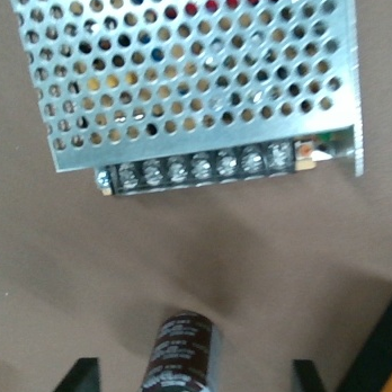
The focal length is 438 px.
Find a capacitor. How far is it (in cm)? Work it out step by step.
Location: (181, 374)
Edges: (148, 363), (217, 386)
Size in pixels = √((217 − 148)² + (386 − 363)²) = 73 px
Physical size ≈ 2.7 cm
Distance from the camera = focal length × physical size ÷ size in pixels = 438 × 2.7 ÷ 73 = 16.2 cm
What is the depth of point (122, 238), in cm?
18.8
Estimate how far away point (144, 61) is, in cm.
12.6
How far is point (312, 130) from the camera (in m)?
0.13
